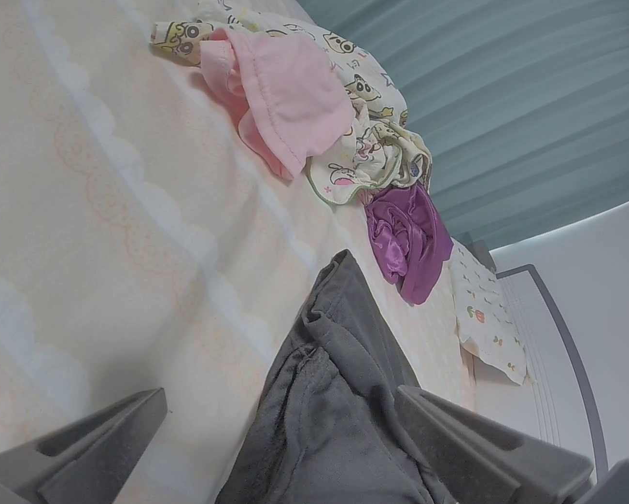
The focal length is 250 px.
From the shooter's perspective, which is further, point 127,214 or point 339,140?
point 339,140

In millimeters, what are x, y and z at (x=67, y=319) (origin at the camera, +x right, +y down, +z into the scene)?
(-83, 22, 59)

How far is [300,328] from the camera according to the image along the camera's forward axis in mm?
157

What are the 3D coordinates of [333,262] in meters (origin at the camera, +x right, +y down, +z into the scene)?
(0.015, 0.008, 0.200)

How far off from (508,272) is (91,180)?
5.448ft

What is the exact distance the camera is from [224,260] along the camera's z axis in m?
0.127

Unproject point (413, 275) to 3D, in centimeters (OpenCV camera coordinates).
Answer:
(13.6, 3.1, 33.6)

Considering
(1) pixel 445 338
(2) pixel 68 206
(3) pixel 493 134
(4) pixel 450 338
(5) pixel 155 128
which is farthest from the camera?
(3) pixel 493 134

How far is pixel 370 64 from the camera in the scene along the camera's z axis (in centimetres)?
27.9

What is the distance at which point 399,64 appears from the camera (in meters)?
1.178

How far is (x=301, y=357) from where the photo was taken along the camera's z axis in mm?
142

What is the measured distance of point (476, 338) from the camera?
0.718 metres

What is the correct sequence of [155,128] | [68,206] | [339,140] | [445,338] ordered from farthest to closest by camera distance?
[445,338], [339,140], [155,128], [68,206]

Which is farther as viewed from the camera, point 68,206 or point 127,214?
point 127,214

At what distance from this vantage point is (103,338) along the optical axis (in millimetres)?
67

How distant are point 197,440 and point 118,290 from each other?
0.070 m

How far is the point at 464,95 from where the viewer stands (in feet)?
3.830

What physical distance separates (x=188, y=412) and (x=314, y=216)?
0.579 ft

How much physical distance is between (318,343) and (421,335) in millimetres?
318

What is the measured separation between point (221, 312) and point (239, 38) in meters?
0.180

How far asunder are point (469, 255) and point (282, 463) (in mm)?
1348

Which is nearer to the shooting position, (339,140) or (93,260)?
(93,260)

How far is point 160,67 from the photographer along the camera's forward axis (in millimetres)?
131
